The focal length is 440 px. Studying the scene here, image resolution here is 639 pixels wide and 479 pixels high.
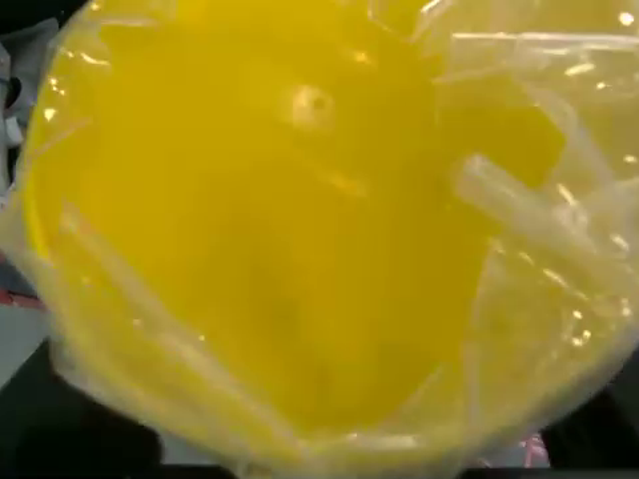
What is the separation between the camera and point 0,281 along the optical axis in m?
1.007

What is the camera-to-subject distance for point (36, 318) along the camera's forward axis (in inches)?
42.19

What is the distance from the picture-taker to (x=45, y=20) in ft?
1.810

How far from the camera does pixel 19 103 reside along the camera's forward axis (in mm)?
518

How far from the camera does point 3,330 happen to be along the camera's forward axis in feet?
3.556

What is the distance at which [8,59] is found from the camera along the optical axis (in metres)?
0.505
